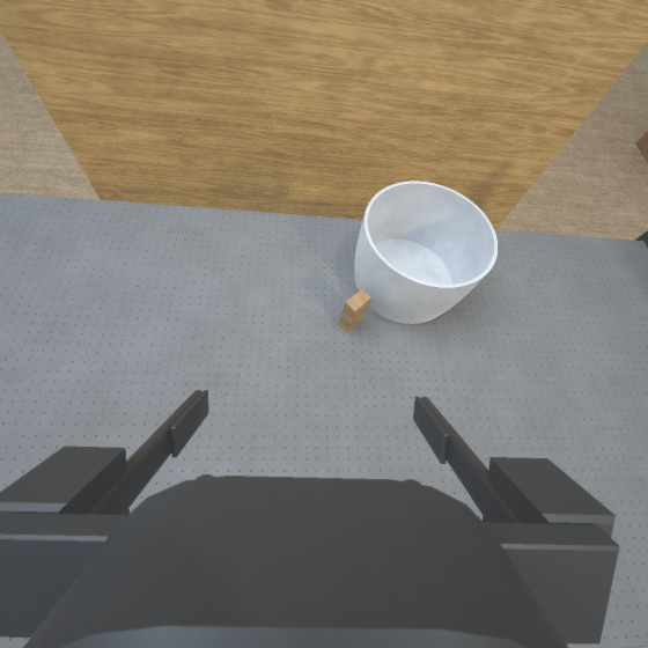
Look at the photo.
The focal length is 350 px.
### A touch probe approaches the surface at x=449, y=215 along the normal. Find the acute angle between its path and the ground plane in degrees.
2 deg

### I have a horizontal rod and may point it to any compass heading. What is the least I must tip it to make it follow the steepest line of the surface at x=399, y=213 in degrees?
86 deg

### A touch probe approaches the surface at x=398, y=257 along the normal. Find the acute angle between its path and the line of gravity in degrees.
0 deg

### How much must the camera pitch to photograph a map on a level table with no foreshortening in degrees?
28 deg

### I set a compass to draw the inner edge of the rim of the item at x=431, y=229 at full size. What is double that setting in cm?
15 centimetres

